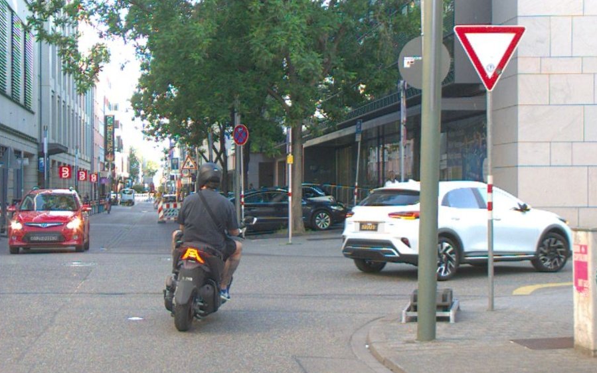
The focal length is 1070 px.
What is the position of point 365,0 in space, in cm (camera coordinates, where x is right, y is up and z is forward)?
(179, 478, 2924)

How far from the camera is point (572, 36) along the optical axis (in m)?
31.3

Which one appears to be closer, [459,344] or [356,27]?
[459,344]

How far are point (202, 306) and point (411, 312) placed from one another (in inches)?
95.0

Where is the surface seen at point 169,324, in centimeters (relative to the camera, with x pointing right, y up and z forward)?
(-139, -142, 1148)

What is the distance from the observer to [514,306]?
43.2ft

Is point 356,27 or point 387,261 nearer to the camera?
point 387,261

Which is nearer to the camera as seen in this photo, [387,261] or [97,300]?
[97,300]

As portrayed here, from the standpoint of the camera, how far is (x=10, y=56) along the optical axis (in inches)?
1979

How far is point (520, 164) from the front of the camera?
31472 mm

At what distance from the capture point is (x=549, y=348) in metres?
9.90

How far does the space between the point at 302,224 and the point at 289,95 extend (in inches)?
163

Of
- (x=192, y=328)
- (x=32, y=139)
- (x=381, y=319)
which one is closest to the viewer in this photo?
(x=192, y=328)

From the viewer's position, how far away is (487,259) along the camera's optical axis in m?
17.8

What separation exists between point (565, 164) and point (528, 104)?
6.34 ft

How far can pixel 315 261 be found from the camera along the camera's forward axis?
68.6ft

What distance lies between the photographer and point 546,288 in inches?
640

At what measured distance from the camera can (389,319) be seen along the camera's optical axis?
1198cm

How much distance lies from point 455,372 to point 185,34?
68.5 feet

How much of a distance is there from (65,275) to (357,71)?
18603 mm

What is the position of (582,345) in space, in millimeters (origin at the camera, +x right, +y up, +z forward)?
(2482, -1333, 9745)

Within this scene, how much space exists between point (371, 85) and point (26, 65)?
28276 millimetres

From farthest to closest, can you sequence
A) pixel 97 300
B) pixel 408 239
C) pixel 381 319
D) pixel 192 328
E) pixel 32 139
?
1. pixel 32 139
2. pixel 408 239
3. pixel 97 300
4. pixel 381 319
5. pixel 192 328
